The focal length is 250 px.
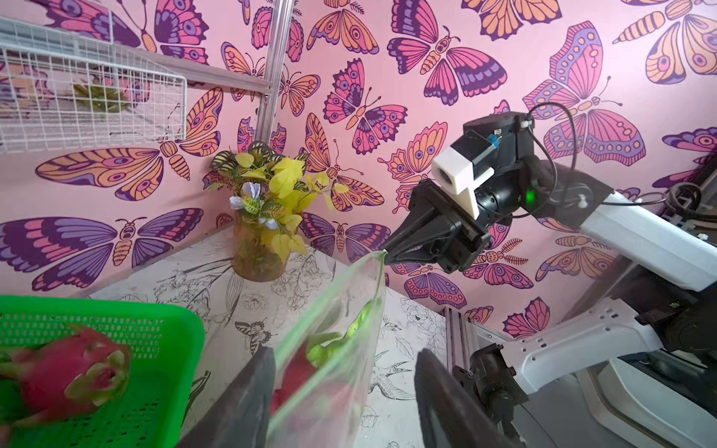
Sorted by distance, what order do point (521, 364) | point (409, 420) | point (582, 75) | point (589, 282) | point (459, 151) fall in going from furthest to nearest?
point (589, 282)
point (582, 75)
point (409, 420)
point (521, 364)
point (459, 151)

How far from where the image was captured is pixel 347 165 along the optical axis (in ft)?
2.486

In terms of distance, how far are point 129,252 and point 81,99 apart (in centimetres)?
33.3

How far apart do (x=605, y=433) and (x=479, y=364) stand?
420mm

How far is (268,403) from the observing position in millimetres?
73

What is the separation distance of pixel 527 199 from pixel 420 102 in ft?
1.372

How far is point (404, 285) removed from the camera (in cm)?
81.6

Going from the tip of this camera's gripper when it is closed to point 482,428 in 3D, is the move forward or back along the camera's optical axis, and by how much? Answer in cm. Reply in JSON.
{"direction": "back", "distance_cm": 3.5}

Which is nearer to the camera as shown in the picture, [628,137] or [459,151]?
[459,151]

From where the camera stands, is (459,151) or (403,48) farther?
(403,48)

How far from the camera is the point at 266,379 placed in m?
0.075

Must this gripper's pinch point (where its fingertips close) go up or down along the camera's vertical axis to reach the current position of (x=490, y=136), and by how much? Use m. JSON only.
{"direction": "up", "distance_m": 0.132}

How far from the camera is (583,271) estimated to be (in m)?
0.637

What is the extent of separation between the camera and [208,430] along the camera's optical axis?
56mm

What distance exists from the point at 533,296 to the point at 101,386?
904 millimetres

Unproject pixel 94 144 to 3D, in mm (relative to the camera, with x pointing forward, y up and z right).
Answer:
(415, 116, -417)

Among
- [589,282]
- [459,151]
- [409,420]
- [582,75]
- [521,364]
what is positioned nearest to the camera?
[459,151]

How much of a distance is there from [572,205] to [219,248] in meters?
0.739

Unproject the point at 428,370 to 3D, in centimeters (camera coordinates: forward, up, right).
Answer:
(8.5, -4.8, 2.8)

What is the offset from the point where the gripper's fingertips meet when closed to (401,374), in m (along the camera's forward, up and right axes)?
(0.448, -0.264, 0.118)

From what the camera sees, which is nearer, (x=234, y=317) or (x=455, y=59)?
(x=234, y=317)

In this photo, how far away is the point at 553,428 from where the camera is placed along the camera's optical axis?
1.791 feet

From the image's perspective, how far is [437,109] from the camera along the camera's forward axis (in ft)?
2.077

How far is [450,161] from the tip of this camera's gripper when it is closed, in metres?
0.193

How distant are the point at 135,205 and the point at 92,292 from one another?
174 mm

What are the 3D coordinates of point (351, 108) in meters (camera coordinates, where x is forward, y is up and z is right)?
(0.703, 0.290, 0.012)

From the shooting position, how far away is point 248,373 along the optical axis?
0.073 meters
